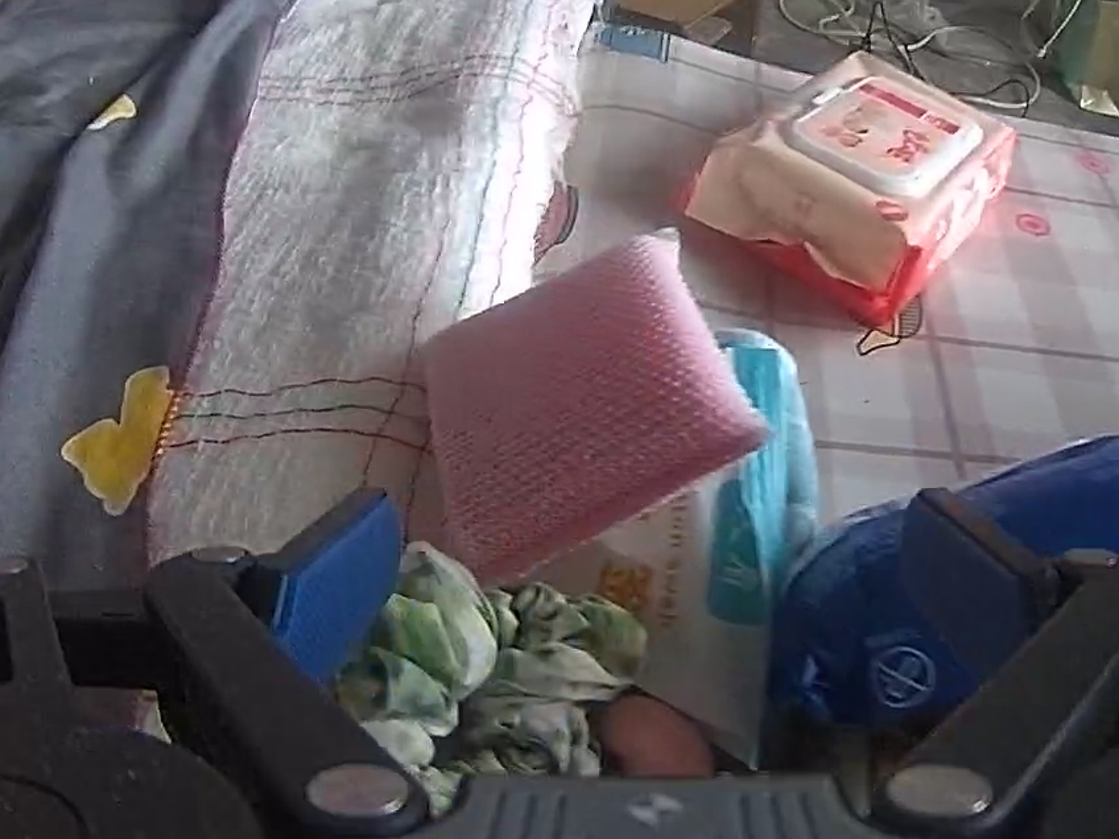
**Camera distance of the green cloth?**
21.0 centimetres.

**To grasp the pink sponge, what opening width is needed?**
8.2 centimetres.

